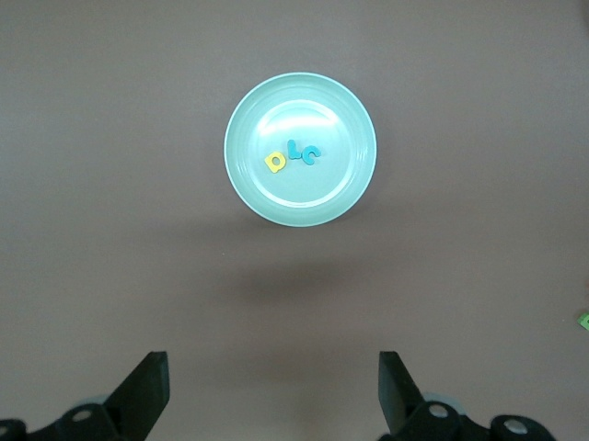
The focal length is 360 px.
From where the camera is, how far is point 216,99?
0.472 meters

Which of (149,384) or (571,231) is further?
(571,231)

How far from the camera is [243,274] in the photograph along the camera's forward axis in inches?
20.50

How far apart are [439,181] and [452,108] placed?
0.099 m

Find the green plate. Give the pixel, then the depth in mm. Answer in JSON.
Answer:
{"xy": [299, 199], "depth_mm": 494}

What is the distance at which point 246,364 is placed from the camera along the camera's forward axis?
0.550m

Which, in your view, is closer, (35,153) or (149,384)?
(149,384)

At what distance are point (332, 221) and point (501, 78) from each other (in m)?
0.297

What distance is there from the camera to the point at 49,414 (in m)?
0.560

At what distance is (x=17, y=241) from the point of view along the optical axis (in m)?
0.503

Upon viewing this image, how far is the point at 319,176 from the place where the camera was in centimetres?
49.0

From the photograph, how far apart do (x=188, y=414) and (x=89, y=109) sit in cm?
47.8

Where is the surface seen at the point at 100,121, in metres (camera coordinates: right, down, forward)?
(-0.263, -0.138, 0.474)

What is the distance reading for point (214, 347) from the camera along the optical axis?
1.781 ft

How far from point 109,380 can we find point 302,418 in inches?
12.20

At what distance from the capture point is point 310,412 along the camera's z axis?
22.45 inches

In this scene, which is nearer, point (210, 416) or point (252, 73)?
point (252, 73)

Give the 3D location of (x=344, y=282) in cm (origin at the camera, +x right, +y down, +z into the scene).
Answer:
(7.0, 8.6, 52.7)
